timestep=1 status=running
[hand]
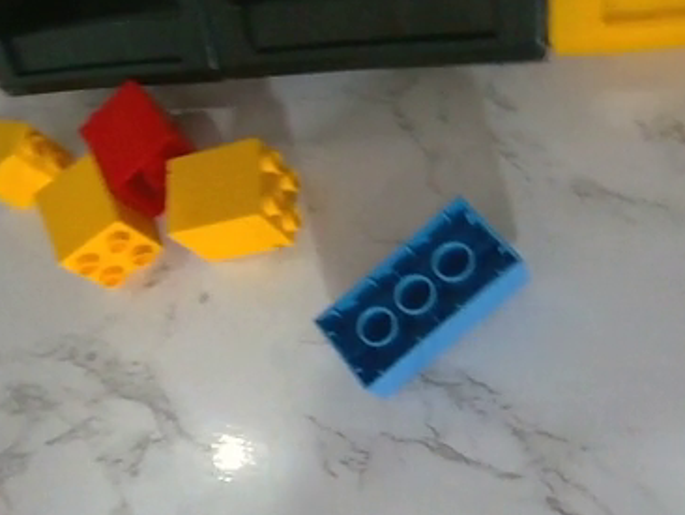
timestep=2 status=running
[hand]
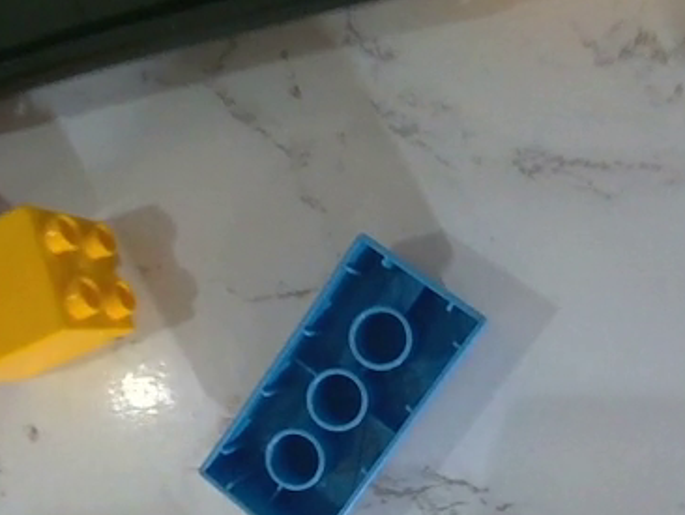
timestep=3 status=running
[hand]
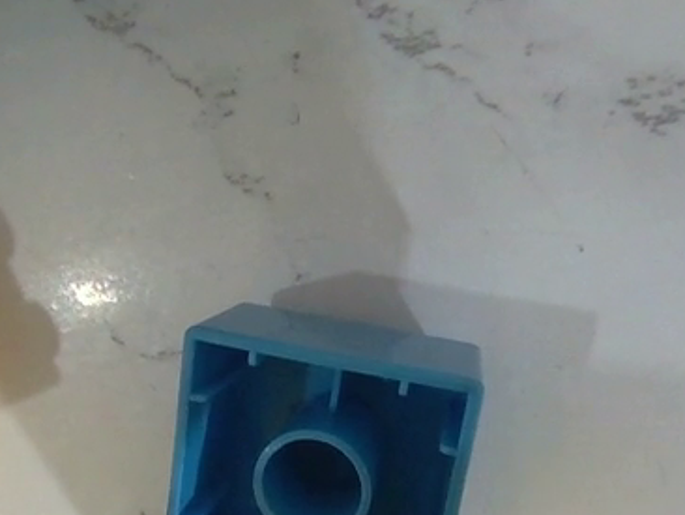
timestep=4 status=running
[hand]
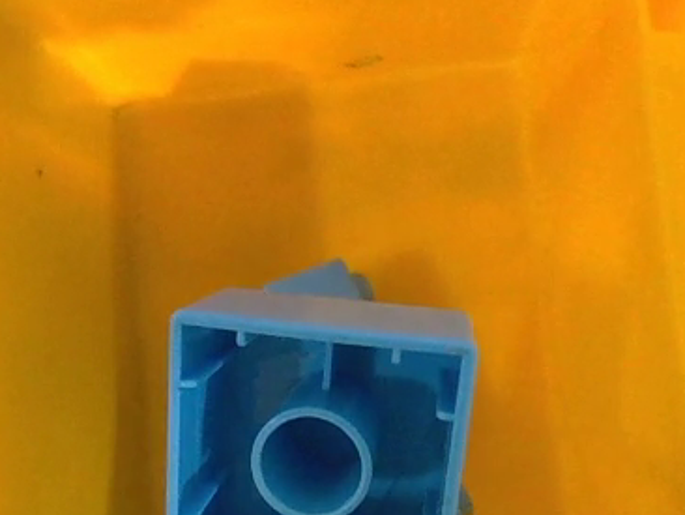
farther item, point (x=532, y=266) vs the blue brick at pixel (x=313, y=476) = point (x=532, y=266)
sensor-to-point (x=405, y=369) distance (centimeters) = 8.6
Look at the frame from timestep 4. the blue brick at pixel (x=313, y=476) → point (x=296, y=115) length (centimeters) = 11.4
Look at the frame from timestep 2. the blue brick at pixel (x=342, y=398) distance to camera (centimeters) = 15.6
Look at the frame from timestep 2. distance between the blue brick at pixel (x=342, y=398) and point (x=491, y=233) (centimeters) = 5.1
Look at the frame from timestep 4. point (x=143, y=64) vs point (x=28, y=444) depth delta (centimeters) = 3.8
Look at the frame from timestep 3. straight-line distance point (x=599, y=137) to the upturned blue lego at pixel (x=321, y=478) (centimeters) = 5.3
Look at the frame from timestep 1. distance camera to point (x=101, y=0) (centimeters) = 36.9
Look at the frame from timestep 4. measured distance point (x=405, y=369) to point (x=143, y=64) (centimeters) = 10.4
